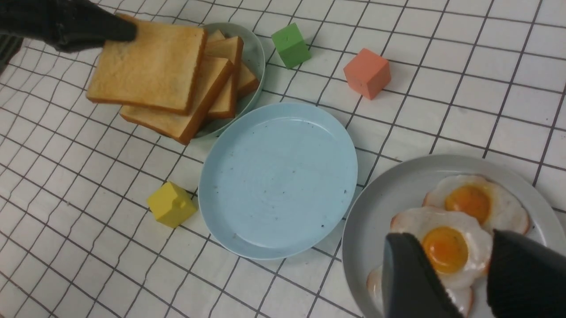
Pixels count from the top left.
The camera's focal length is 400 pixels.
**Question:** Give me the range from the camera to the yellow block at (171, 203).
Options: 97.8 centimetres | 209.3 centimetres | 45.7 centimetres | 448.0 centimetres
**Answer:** 45.7 centimetres

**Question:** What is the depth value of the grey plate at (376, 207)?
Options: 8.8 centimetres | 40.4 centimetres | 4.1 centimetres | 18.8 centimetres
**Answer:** 40.4 centimetres

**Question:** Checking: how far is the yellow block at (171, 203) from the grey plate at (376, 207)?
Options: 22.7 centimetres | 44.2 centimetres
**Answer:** 22.7 centimetres

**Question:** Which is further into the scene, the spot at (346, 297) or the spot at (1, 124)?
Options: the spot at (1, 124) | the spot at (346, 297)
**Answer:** the spot at (1, 124)

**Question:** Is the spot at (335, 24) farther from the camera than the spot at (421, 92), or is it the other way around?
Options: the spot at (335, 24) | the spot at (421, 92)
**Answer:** the spot at (335, 24)

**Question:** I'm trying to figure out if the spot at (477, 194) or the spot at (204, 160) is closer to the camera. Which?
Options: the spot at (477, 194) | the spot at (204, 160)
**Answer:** the spot at (477, 194)

